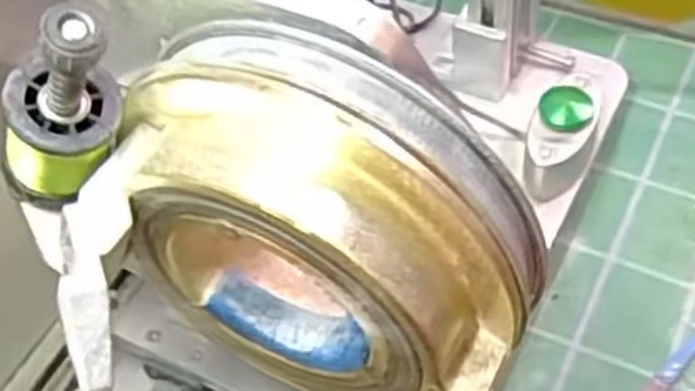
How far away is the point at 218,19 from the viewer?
22.9 cm

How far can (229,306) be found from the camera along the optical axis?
262mm

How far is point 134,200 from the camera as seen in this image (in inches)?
9.17

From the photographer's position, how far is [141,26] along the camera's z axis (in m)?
0.25

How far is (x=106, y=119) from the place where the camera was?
230 mm

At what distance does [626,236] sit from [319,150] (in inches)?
9.65

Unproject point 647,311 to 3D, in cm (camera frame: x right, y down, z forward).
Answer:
(13.1, 5.1, 39.5)

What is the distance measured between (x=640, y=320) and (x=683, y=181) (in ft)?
0.26

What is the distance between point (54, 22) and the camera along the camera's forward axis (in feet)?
0.66

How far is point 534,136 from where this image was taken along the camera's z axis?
0.40m

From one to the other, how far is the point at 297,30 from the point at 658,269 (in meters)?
0.25

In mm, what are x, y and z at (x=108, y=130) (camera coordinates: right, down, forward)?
(-58, -16, 230)

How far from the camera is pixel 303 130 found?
215mm

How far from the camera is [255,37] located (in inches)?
8.67

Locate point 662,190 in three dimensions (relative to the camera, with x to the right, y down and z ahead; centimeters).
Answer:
(14.9, -0.2, 43.0)
